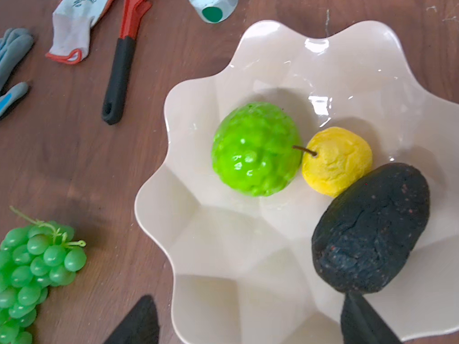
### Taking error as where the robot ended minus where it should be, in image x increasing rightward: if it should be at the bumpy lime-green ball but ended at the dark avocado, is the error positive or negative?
positive

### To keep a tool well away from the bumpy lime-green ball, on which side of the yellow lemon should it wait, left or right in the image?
right

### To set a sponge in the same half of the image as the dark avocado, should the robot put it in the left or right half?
right

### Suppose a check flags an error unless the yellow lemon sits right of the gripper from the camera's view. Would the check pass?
yes

